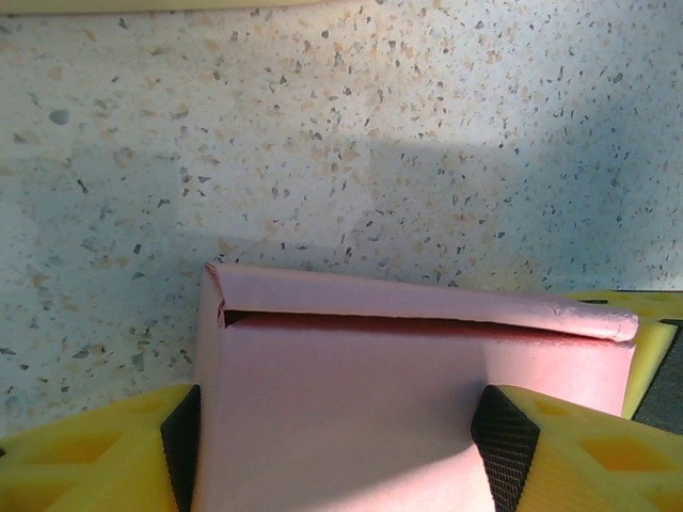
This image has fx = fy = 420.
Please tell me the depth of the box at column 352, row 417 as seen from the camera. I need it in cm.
The camera is 8.4 centimetres from the box at column 352, row 417.
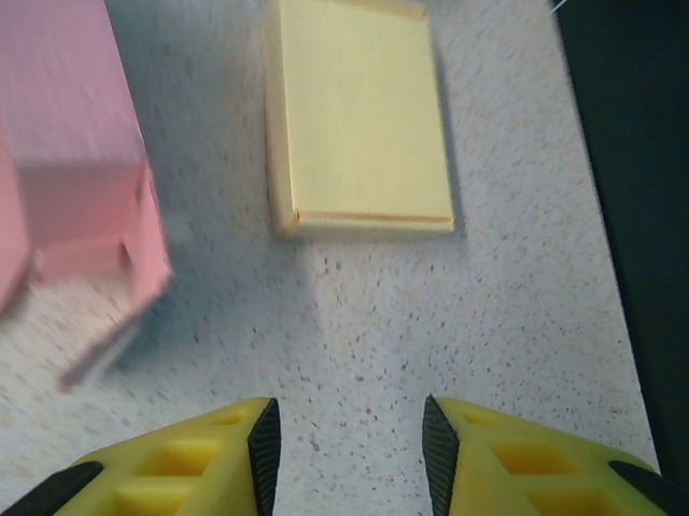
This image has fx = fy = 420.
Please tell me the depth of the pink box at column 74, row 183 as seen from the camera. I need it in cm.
The camera is 14.2 centimetres from the pink box at column 74, row 183.
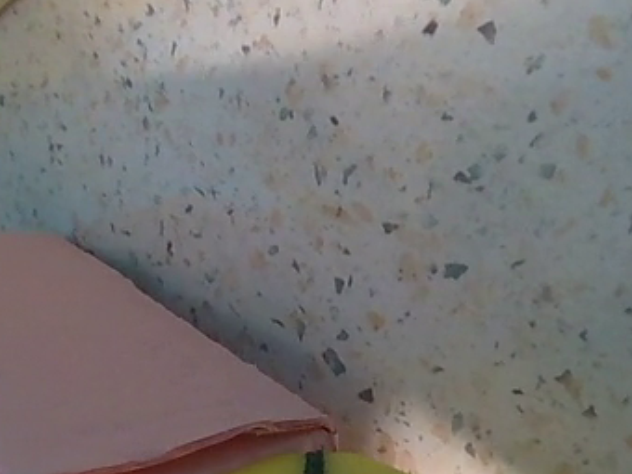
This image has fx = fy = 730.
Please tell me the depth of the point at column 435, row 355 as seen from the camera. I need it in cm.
The camera is 10.2 centimetres from the point at column 435, row 355.
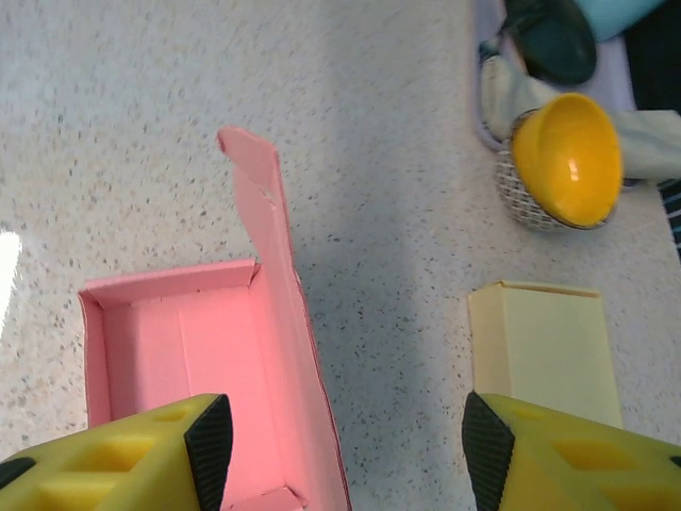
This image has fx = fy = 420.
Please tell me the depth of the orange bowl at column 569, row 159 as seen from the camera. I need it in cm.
The camera is 37.9 centimetres from the orange bowl at column 569, row 159.
